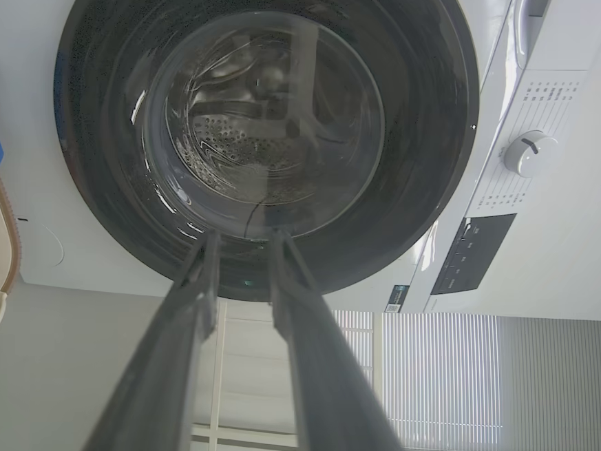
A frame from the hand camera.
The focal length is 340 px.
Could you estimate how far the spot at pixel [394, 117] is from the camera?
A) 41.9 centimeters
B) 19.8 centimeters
A
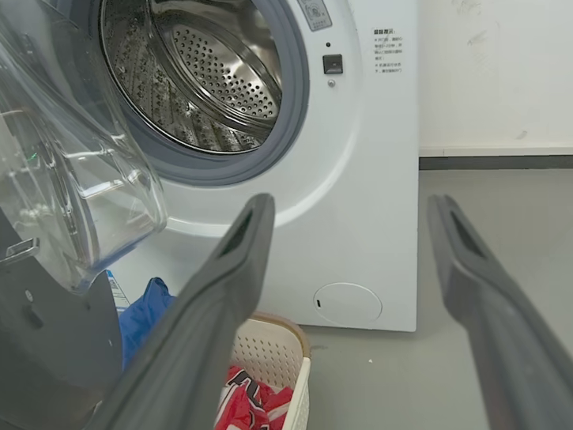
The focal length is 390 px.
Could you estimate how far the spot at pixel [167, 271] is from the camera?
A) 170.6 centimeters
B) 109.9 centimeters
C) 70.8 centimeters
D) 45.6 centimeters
C
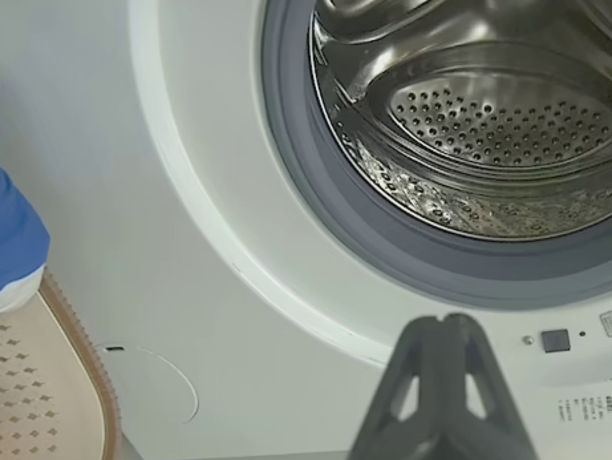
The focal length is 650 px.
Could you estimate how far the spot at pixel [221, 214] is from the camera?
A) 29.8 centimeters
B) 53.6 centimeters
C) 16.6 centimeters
B
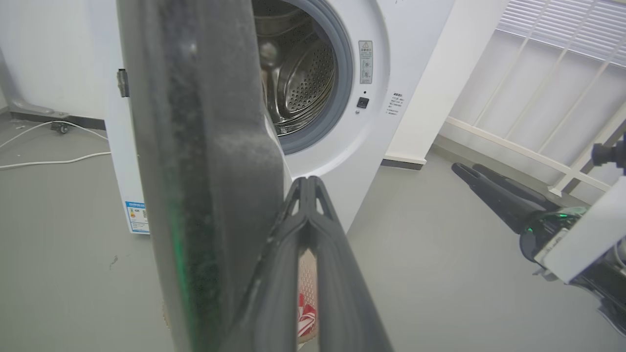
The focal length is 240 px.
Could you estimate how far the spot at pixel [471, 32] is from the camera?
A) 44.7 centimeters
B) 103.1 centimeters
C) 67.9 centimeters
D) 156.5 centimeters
B
